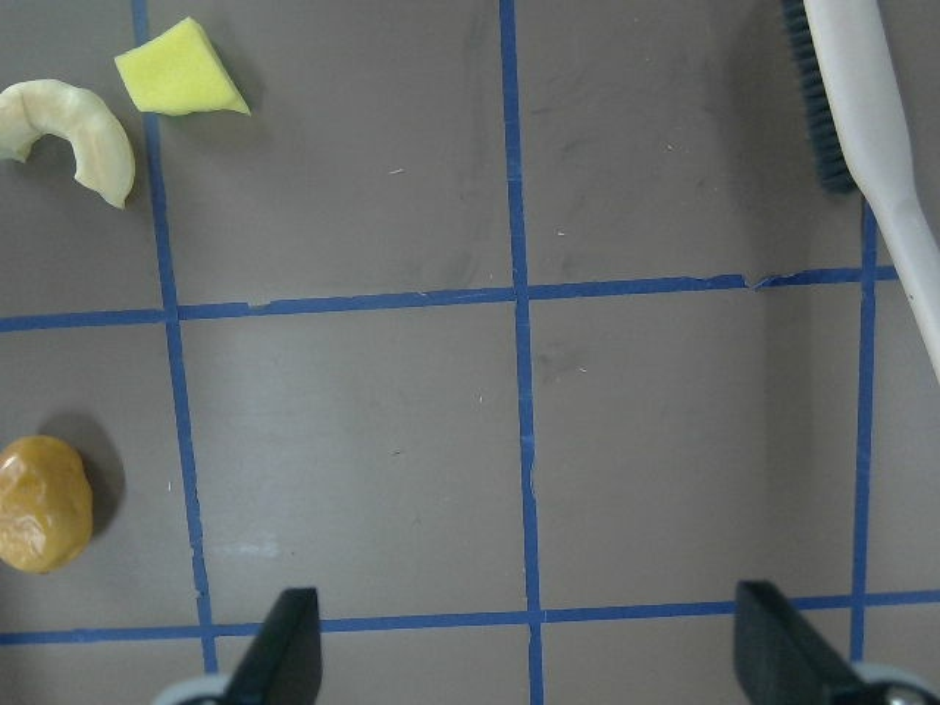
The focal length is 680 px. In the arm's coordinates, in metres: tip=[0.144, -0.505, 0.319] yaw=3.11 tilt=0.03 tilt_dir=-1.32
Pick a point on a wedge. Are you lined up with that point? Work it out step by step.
Wedge: at (181, 87)
Going straight down, the gripper lands at: (498, 402)
Offset right in the picture ≈ -0.199 m
Offset up in the picture ≈ 0.214 m
Picture right, in the arm's axes = (cos(yaw), sin(yaw)) = (cos(3.11), sin(3.11)) = (-1.000, 0.032)
Picture up, in the arm's axes = (-sin(yaw), cos(yaw)) = (-0.032, -1.000)
Move = offset right × picture right + offset up × picture up = -0.199 × (-1.000, 0.032) + 0.214 × (-0.032, -1.000) = (0.192, -0.220) m
New position = tip + move = (0.144, -0.505) + (0.192, -0.220) = (0.336, -0.725) m
Length of the move = √(0.192² + (-0.220)²) = 0.292 m
Lined up (within 0.02 m)? 0.292 ≥ 0.02, so no
